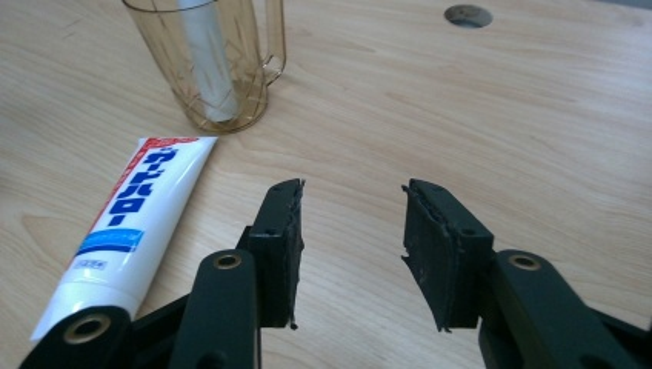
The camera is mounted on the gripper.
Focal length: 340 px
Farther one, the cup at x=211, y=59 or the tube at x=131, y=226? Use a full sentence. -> In this photo, of the cup at x=211, y=59 and the tube at x=131, y=226, the more distant one is the cup.
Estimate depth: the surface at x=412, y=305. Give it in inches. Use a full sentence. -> Seen from the camera, the surface at x=412, y=305 lies at a depth of 7.2 inches.
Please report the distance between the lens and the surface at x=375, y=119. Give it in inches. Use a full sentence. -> The camera is separated from the surface at x=375, y=119 by 10.6 inches.
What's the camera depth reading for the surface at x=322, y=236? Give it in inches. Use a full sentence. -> Looking through the camera, the surface at x=322, y=236 is about 8.3 inches away.
